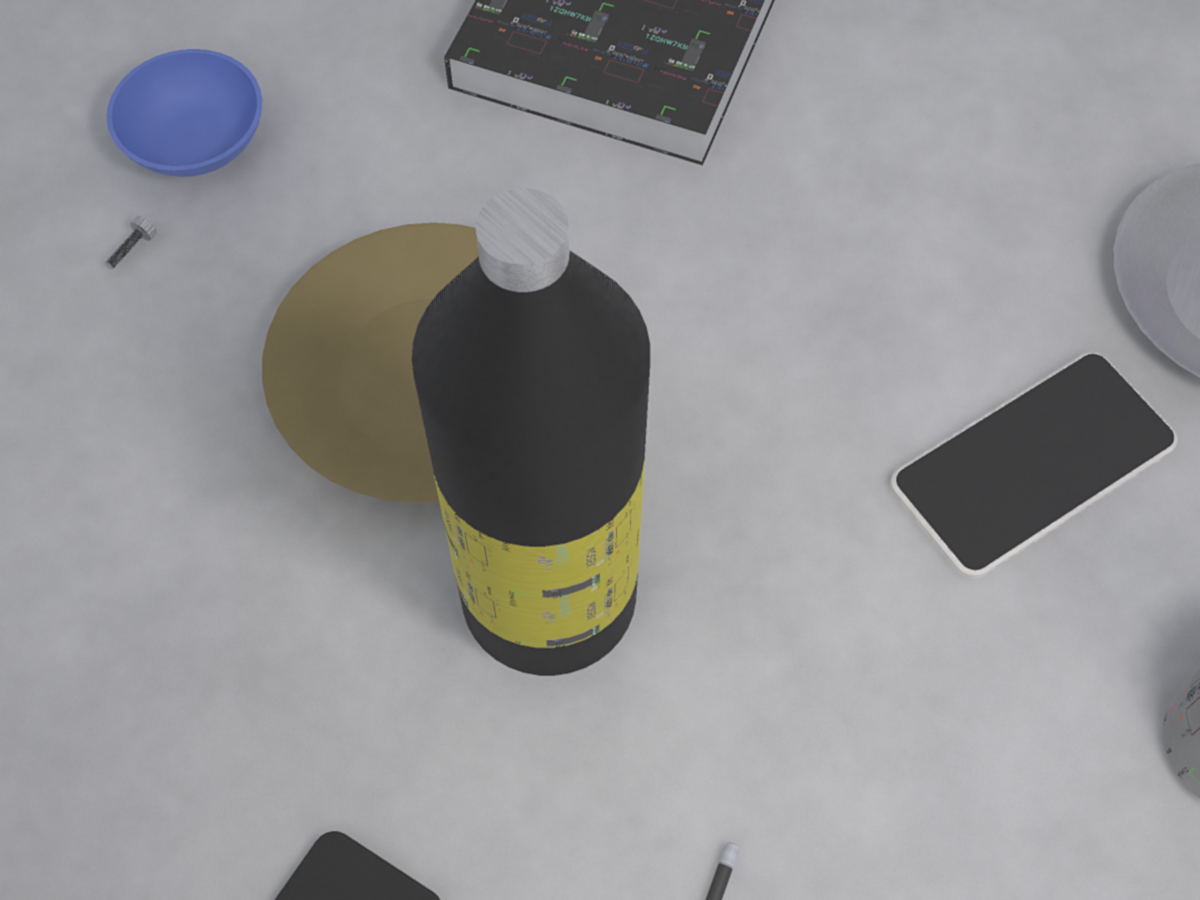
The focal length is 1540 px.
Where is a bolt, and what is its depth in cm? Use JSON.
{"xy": [138, 233], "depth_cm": 86.2}
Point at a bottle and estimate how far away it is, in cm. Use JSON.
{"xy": [537, 438], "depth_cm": 54.2}
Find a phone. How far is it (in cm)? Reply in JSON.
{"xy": [1032, 464], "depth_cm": 79.7}
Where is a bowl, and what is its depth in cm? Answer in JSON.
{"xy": [185, 112], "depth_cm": 90.9}
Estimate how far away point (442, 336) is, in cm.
54.2
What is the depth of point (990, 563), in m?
0.77
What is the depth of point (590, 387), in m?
0.54
